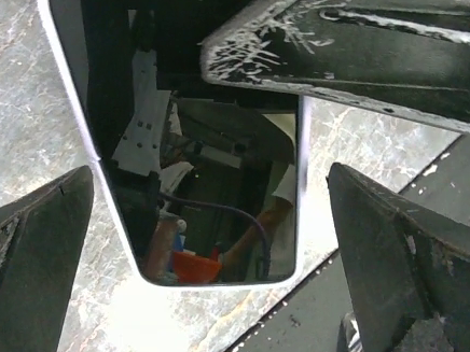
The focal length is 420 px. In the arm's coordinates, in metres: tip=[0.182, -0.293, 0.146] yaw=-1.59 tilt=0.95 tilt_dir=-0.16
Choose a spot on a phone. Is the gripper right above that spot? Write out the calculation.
Phone: at (201, 160)
Where the gripper would land: (207, 175)
Gap right in the image ≈ -0.003 m
Gap up in the image ≈ 0.006 m
Image right, in the arm's axes = (cos(yaw), sin(yaw)) = (cos(-1.59), sin(-1.59)) = (-0.019, -1.000)
Image up, in the arm's axes = (-sin(yaw), cos(yaw)) = (1.000, -0.019)
Move = gap right * image right + gap up * image up = -0.003 * (-0.019, -1.000) + 0.006 * (1.000, -0.019) = (0.006, 0.003) m
New position = tip + move = (0.182, -0.293) + (0.006, 0.003) = (0.188, -0.290) m
Distance to move = sqrt(0.006^2 + 0.003^2) = 0.007 m
Lined up (within 0.02 m)? 0.007 < 0.02, so yes
